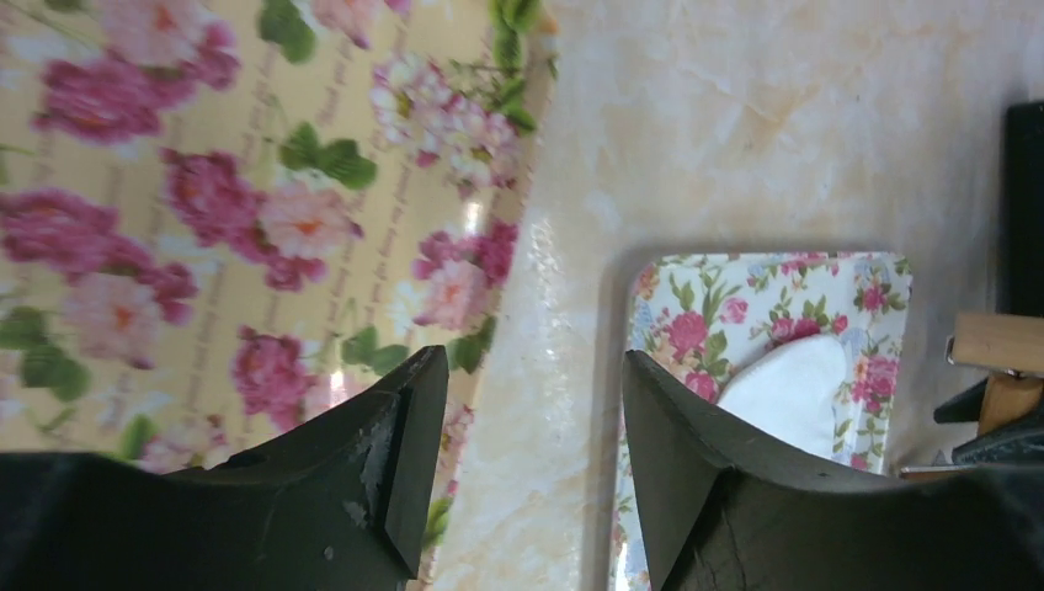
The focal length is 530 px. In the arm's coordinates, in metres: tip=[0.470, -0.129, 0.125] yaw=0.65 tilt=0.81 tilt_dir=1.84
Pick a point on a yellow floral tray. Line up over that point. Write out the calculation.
Yellow floral tray: pixel (266, 153)
Spot straight below the gripper: (448, 310)
Offset right in the image ~ -0.071 m
Offset up in the image ~ 0.065 m
Image right, in the arm's axes = (cos(yaw), sin(yaw)) = (cos(0.65), sin(0.65)) = (0.796, 0.605)
Image up, in the arm's axes = (-sin(yaw), cos(yaw)) = (-0.605, 0.796)
Move = offset right * image right + offset up * image up = -0.071 * (0.796, 0.605) + 0.065 * (-0.605, 0.796) = (-0.096, 0.009) m
New position = tip + move = (0.470, -0.129) + (-0.096, 0.009) = (0.374, -0.120) m
Distance to move = sqrt((-0.096)**2 + 0.009**2) = 0.096 m
Lined up before moving (within 0.02 m)? 0.096 >= 0.02, so no
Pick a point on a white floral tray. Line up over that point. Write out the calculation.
White floral tray: pixel (723, 307)
Spot straight below the gripper: (448, 310)
Offset right in the image ~ 0.160 m
Offset up in the image ~ -0.008 m
Image right, in the arm's axes = (cos(yaw), sin(yaw)) = (cos(0.65), sin(0.65)) = (0.796, 0.605)
Image up, in the arm's axes = (-sin(yaw), cos(yaw)) = (-0.605, 0.796)
Move = offset right * image right + offset up * image up = 0.160 * (0.796, 0.605) + (-0.008) * (-0.605, 0.796) = (0.132, 0.090) m
New position = tip + move = (0.470, -0.129) + (0.132, 0.090) = (0.602, -0.039) m
Distance to move = sqrt(0.132**2 + 0.090**2) = 0.160 m
Lined up before moving (within 0.02 m)? 0.160 >= 0.02, so no
